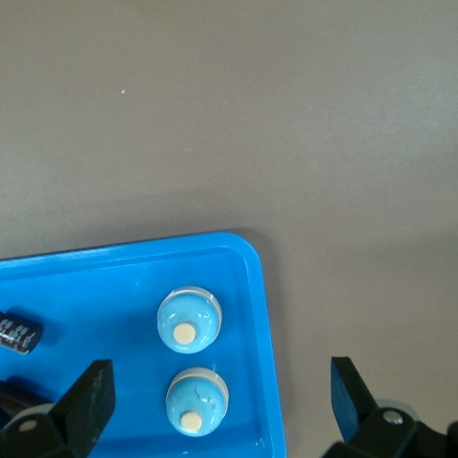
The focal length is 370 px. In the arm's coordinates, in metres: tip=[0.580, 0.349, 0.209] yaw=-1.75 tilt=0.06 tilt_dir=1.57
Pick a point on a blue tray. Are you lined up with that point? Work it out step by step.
Blue tray: at (94, 298)
Going straight down, the gripper lands at: (243, 271)
Offset right in the picture ≈ -0.154 m
Offset up in the picture ≈ -0.034 m
Picture right, in the arm's axes = (cos(yaw), sin(yaw)) = (cos(-1.75), sin(-1.75)) = (-0.178, -0.984)
Picture up, in the arm's axes = (-sin(yaw), cos(yaw)) = (0.984, -0.178)
Move = offset right × picture right + offset up × picture up = -0.154 × (-0.178, -0.984) + (-0.034) × (0.984, -0.178) = (-0.006, 0.158) m
Target = tip + move = (0.580, 0.349) + (-0.006, 0.158) = (0.574, 0.507) m
Distance to move = √((-0.006)² + 0.158²) = 0.158 m
Lined up (within 0.02 m)? 0.158 ≥ 0.02, so no
